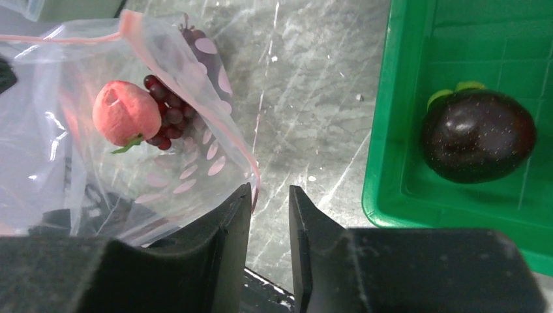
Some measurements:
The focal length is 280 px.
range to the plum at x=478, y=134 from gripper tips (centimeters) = 12.9
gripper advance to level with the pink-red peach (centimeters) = 15.5
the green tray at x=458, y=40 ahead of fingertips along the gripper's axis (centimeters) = 13.1
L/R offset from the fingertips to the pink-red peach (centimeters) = 16.8 left
